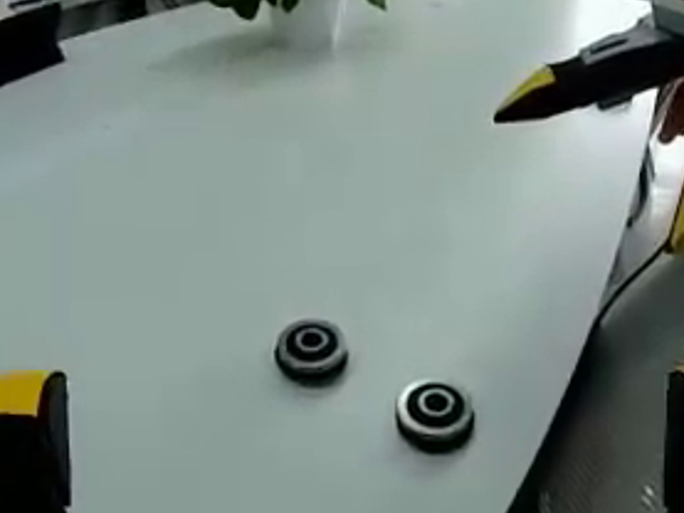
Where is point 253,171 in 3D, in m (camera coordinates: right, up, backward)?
(-0.092, 0.086, -0.531)

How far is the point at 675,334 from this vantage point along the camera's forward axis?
0.263 metres

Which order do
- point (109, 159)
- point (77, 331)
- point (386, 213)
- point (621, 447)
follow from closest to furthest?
1. point (621, 447)
2. point (77, 331)
3. point (386, 213)
4. point (109, 159)

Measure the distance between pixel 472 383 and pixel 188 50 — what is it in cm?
84.1

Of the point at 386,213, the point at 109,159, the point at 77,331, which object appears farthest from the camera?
the point at 109,159

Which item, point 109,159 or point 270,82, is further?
point 270,82

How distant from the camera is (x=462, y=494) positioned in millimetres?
254

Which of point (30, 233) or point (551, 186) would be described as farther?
point (551, 186)

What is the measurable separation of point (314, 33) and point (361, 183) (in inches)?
19.02

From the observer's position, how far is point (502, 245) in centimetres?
42.1

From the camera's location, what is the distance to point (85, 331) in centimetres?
35.2

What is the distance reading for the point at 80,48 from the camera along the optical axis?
979mm

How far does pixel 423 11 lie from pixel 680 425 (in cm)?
121.7

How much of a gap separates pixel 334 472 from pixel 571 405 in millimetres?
159

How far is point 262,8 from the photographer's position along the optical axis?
1172 mm

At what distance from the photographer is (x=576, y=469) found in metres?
0.264

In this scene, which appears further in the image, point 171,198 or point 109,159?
point 109,159

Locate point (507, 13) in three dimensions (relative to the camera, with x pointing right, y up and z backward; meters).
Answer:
(0.401, 0.581, -1.125)

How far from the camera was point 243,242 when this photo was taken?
0.437 m

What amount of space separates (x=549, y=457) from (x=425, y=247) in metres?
0.201

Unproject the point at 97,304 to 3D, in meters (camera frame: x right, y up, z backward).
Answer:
(-0.188, -0.044, -0.375)

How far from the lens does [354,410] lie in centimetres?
30.4

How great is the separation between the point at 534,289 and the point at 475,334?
67mm
